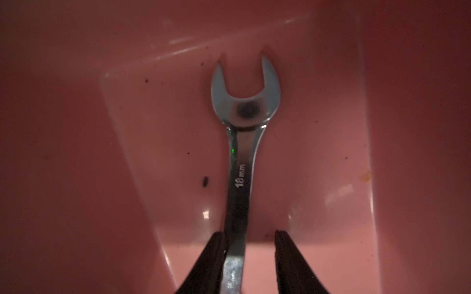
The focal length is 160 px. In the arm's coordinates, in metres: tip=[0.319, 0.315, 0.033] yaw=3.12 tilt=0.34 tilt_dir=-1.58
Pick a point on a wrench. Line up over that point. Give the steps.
Wrench: pixel (244, 112)
Where the gripper would land: (240, 235)
Offset right in the picture ≈ 0.003 m
Offset up in the picture ≈ 0.069 m
Picture right, in the arm's axes = (cos(yaw), sin(yaw)) = (cos(3.12), sin(3.12)) = (-1.000, 0.022)
Picture up, in the arm's axes = (-sin(yaw), cos(yaw)) = (-0.022, -1.000)
Move = offset right × picture right + offset up × picture up = 0.003 × (-1.000, 0.022) + 0.069 × (-0.022, -1.000) = (-0.005, -0.069) m
Target = tip + move = (0.319, 0.315) + (-0.005, -0.069) = (0.314, 0.246) m
Distance to move = √((-0.005)² + (-0.069)²) = 0.069 m
Lined up to begin with (within 0.02 m)? 0.069 ≥ 0.02, so no
